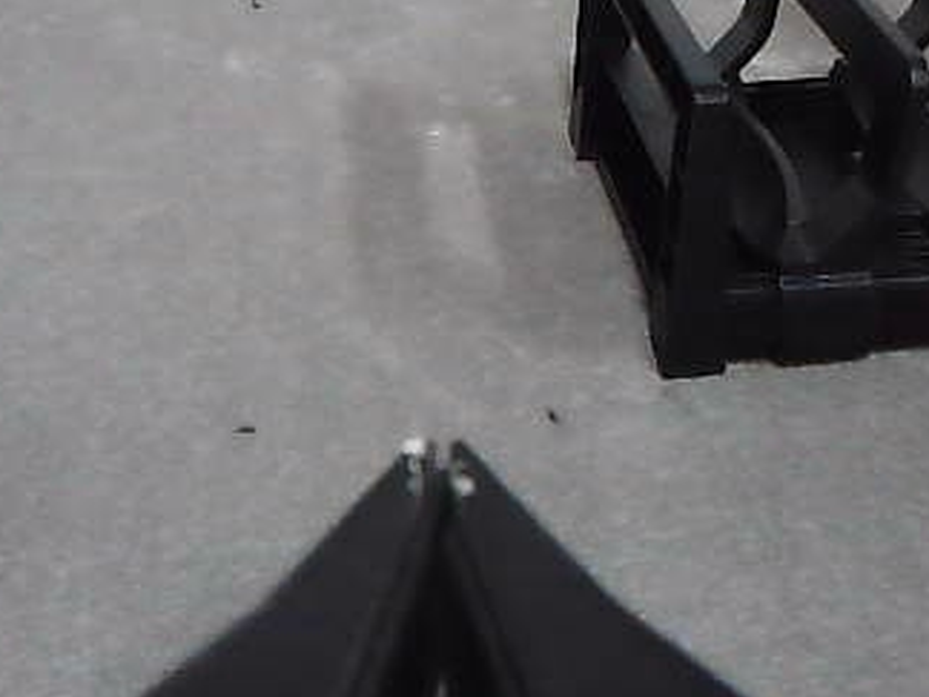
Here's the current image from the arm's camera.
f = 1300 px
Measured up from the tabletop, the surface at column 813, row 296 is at 1.9 cm.
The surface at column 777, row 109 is 1.8 cm above the tabletop.
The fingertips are 11.2 cm off the tabletop.
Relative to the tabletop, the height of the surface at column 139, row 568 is 0.0 cm.
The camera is 20.8 cm above the tabletop.
